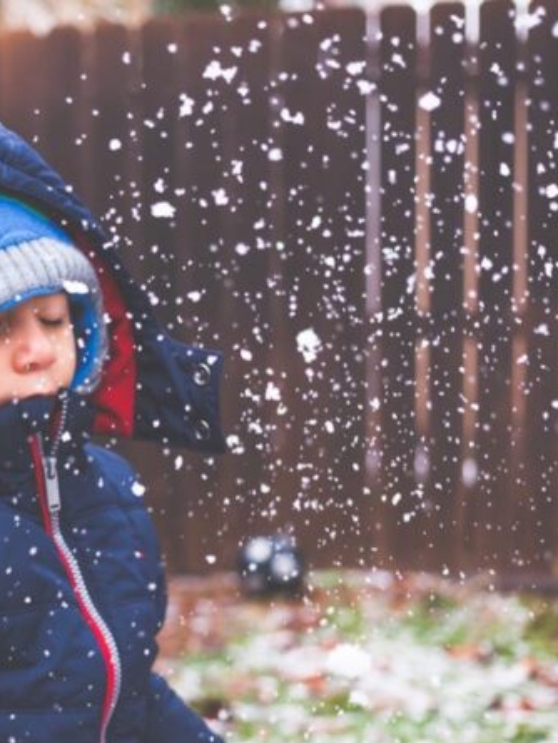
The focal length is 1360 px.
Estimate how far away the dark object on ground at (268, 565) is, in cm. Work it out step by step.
Edges: (238, 566), (305, 566)
Actual size: about 25.3 cm
Apparent size = 305 - 238 = 67 px
Distance = focal length * actual size / apparent size = 1360 * 25.3 / 67 = 513.6 cm
